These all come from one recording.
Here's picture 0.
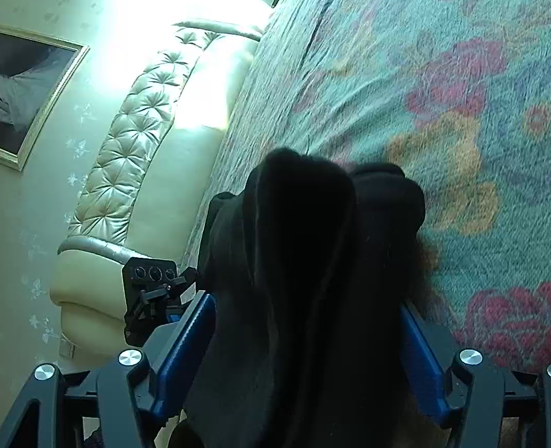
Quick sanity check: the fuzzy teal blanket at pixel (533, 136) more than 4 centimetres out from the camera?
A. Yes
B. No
A
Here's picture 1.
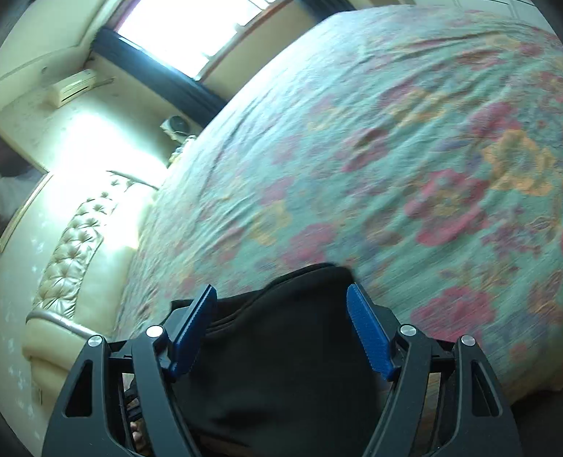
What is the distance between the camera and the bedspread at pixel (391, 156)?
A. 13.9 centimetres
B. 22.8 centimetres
B
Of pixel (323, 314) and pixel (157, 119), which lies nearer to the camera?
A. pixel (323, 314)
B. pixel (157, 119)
A
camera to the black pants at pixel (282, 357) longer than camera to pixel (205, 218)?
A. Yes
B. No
B
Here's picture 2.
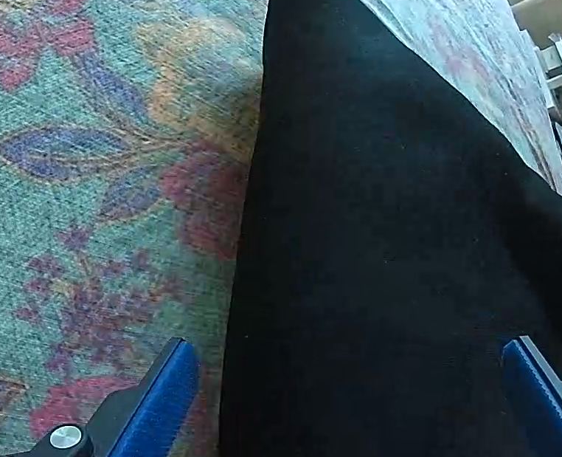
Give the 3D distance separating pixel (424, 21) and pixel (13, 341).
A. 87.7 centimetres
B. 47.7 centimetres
B
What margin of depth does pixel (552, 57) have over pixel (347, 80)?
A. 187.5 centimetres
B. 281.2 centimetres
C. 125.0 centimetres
A
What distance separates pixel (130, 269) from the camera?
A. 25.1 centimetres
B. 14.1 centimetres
B
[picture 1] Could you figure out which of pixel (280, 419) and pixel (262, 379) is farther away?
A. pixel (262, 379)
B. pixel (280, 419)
A
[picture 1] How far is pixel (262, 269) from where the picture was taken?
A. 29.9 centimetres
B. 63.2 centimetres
A
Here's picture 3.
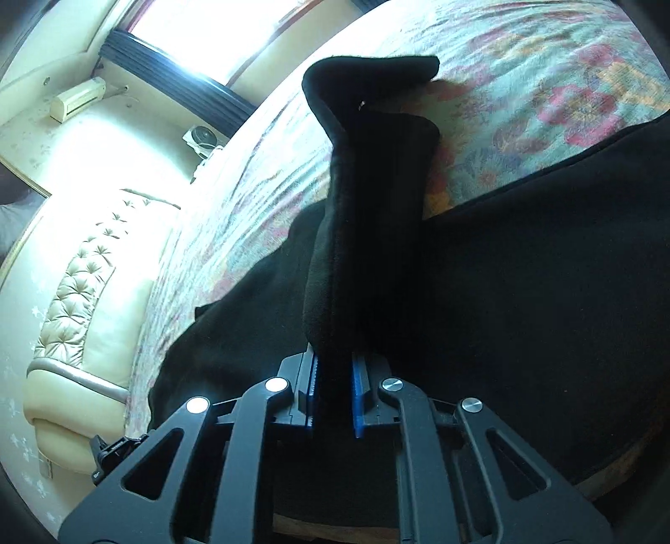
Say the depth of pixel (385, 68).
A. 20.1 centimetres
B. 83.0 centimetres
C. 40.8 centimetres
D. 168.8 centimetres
A
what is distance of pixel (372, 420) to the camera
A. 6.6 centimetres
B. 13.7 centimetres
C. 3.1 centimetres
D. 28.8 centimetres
A
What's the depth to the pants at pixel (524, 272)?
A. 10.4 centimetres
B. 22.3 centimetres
A
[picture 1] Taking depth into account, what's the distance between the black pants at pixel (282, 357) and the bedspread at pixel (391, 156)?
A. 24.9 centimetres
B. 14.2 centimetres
A
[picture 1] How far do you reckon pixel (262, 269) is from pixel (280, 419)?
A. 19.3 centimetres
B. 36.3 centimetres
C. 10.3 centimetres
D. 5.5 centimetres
A
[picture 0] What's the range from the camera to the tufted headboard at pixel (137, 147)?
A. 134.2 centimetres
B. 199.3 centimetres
A
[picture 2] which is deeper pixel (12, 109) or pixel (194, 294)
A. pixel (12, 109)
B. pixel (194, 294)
B
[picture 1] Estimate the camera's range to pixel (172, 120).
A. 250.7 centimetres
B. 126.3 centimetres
A
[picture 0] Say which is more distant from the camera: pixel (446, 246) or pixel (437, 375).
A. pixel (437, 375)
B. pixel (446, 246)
B
